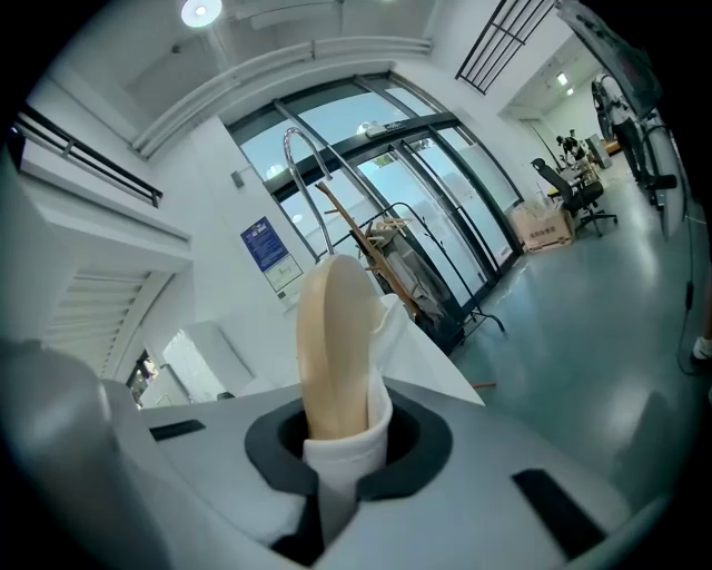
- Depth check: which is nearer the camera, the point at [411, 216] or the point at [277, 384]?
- the point at [277, 384]
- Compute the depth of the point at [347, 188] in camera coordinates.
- 6.1 ft
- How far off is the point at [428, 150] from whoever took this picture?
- 6.4 ft
